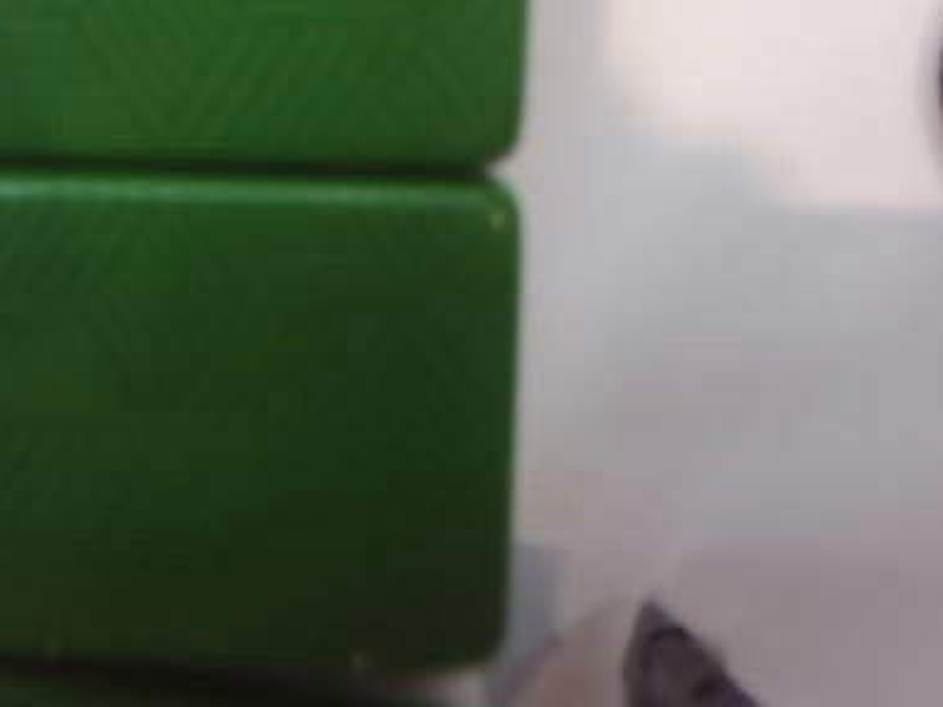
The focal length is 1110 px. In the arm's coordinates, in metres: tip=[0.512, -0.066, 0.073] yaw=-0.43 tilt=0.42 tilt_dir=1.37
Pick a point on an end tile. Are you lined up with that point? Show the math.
End tile: at (180, 420)
Going straight down, the gripper lands at: (219, 645)
Offset right in the picture ≈ 0.001 m
Offset up in the picture ≈ 0.026 m
Picture right, in the arm's axes = (cos(yaw), sin(yaw)) = (cos(-0.43), sin(-0.43)) = (0.909, -0.417)
Picture up, in the arm's axes = (-sin(yaw), cos(yaw)) = (0.417, 0.909)
Move = offset right × picture right + offset up × picture up = 0.001 × (0.909, -0.417) + 0.026 × (0.417, 0.909) = (0.012, 0.023) m
Goal = tip + move = (0.512, -0.066) + (0.012, 0.023) = (0.524, -0.043) m
Distance to move = √(0.012² + 0.023²) = 0.026 m
Lined up (within 0.02 m)? 0.026 ≥ 0.02, so no
